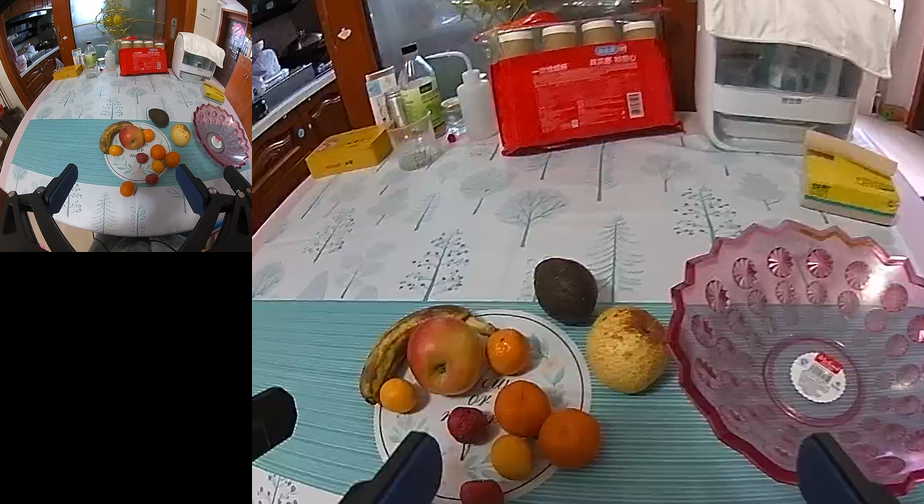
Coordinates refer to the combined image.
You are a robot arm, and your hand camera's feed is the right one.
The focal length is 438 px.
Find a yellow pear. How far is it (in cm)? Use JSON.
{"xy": [626, 348], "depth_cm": 32.9}
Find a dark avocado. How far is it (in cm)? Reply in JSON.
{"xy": [566, 290], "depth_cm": 39.1}
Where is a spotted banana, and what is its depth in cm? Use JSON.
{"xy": [397, 343], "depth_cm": 37.7}
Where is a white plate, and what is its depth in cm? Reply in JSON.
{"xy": [568, 382], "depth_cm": 37.5}
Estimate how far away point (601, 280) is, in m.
0.459
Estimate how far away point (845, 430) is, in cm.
32.0
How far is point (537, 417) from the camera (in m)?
0.321
